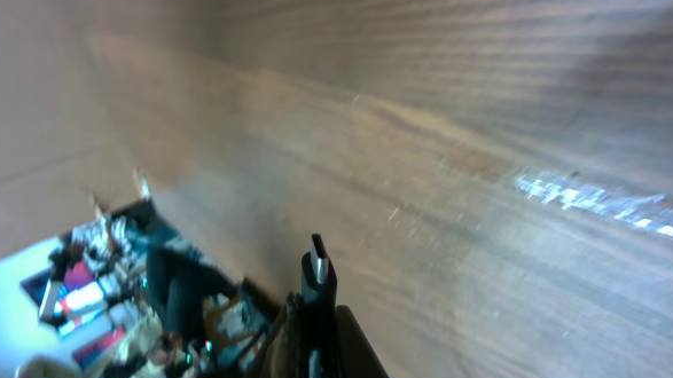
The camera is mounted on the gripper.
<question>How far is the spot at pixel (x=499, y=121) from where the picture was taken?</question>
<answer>The depth is 19.5 cm.</answer>
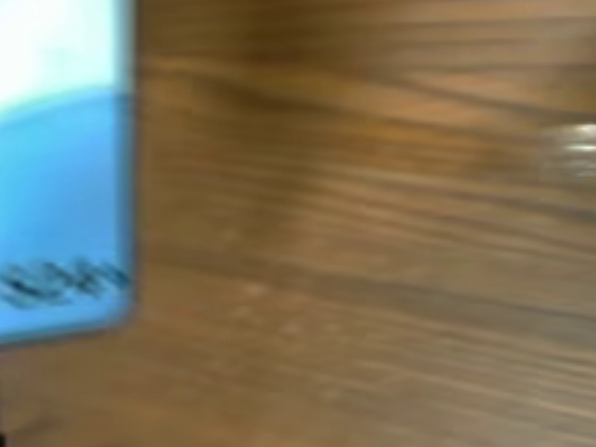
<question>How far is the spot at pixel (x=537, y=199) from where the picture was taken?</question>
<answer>The depth is 27.4 cm.</answer>
